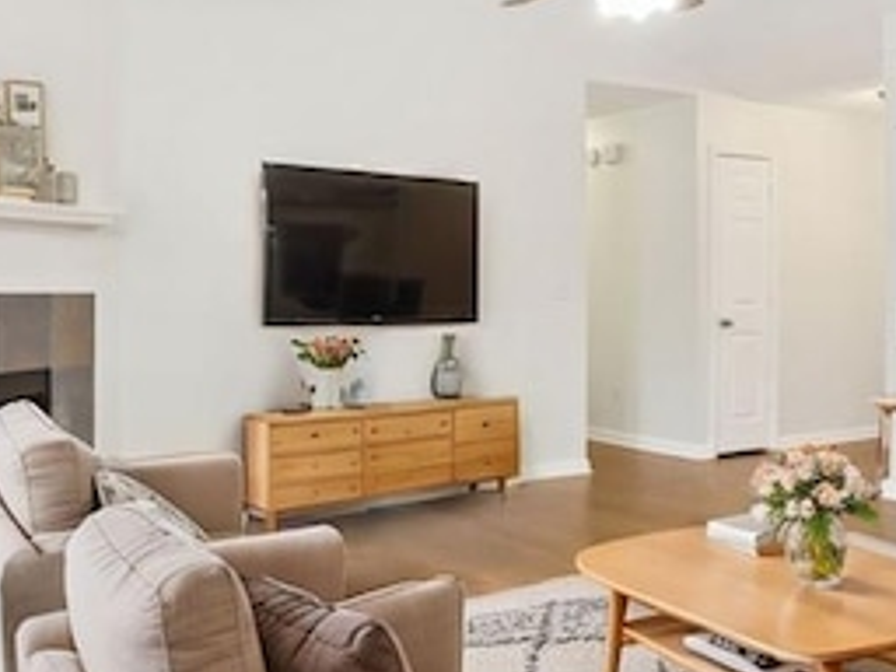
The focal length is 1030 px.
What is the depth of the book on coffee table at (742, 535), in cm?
312.2
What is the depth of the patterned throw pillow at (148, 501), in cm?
234.1
